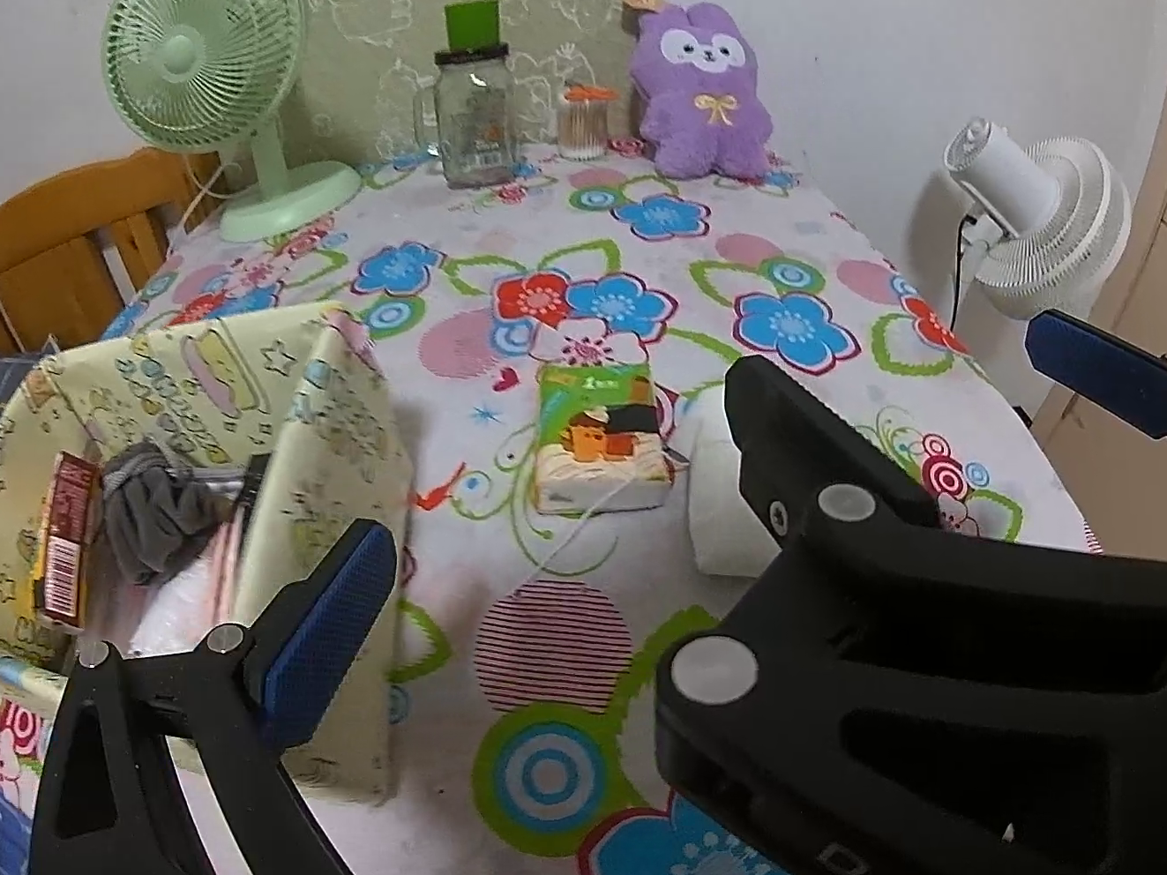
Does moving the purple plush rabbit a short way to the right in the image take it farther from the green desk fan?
yes
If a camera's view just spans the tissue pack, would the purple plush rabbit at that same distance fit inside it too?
no
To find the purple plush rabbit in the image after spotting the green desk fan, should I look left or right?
right
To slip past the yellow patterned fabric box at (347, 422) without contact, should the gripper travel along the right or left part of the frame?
right
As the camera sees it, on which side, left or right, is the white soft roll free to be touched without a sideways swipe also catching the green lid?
right
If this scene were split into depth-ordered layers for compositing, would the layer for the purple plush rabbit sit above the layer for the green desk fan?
no
